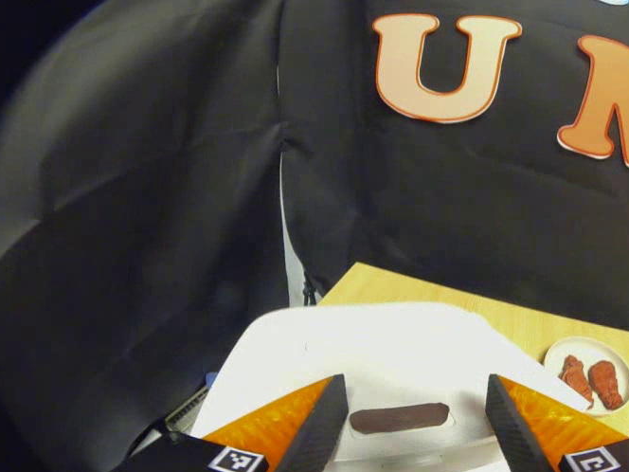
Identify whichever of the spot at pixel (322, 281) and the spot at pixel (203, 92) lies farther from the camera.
the spot at pixel (322, 281)
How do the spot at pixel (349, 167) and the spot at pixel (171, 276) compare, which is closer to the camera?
the spot at pixel (171, 276)
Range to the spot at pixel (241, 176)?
763 millimeters
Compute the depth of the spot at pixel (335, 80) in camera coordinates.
663 millimeters
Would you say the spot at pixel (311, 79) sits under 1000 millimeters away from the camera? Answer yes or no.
yes
